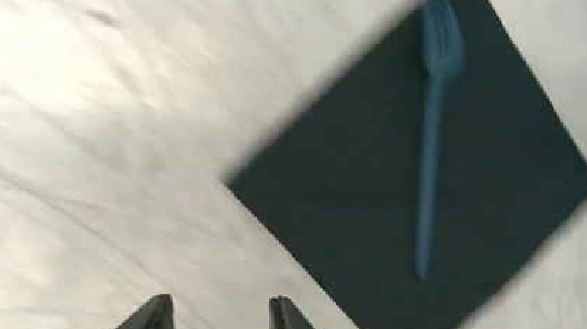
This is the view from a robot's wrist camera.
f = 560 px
The camera sees the teal fork at (441, 38) at a depth of 33.1 cm.
Relative to the gripper, the teal fork at (441, 38) is on the right.
